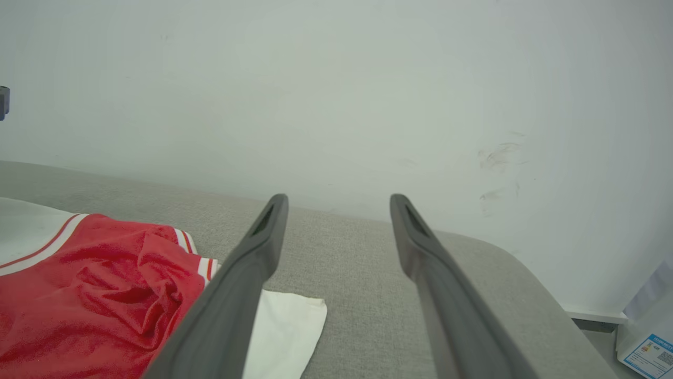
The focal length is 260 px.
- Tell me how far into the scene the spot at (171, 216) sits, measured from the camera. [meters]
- Somewhere near 0.355 m.
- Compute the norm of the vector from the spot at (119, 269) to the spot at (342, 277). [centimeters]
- Looks like 22.3 cm.
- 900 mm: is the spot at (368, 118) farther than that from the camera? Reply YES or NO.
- NO.
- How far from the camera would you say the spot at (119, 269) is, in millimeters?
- Maybe 233 mm.
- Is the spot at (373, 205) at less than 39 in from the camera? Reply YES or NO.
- YES.
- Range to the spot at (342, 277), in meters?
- Depth: 0.300 m.
